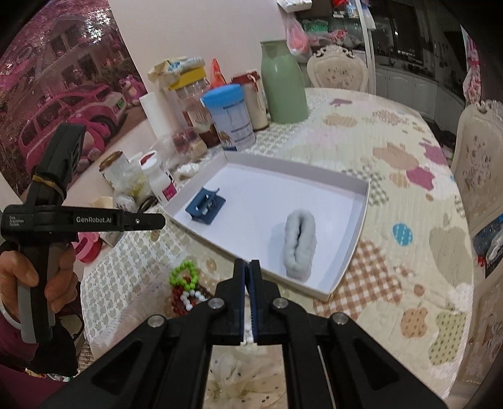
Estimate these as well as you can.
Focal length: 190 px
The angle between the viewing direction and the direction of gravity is 46 degrees.
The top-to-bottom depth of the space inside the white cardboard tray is 2.5 cm.
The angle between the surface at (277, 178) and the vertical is 88 degrees.
